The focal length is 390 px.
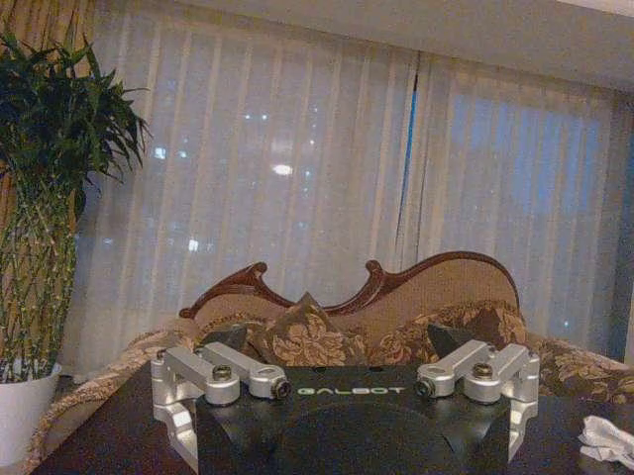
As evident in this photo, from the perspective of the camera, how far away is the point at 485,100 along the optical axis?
2736 mm

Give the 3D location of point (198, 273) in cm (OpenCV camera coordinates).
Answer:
(-76.1, 19.9, 246.9)

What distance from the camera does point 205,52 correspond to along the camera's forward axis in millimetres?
2444

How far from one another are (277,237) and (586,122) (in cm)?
239.9

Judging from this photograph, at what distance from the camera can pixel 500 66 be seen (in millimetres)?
2551

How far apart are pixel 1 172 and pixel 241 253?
1.290m

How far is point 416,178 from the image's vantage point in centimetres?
266.5

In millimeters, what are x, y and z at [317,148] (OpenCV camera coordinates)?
(-10, -605, 2537)

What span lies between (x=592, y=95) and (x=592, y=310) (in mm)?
1566

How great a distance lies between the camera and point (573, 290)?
2775 millimetres

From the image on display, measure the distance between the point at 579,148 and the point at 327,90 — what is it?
6.196ft

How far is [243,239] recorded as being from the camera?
2503 millimetres

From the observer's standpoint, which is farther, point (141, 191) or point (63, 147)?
point (141, 191)

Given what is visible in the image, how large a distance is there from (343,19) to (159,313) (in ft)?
6.809

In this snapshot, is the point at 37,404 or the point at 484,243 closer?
the point at 37,404

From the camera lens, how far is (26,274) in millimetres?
1654

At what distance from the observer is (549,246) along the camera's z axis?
2771 millimetres

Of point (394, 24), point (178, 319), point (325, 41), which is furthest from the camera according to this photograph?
point (325, 41)

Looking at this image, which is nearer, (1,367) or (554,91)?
(1,367)

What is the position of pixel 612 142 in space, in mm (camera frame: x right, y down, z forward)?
(2149, -726, 2838)

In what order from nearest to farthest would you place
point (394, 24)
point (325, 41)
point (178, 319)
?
point (178, 319)
point (394, 24)
point (325, 41)

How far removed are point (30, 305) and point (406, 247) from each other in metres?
2.105

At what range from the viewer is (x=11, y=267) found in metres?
1.635
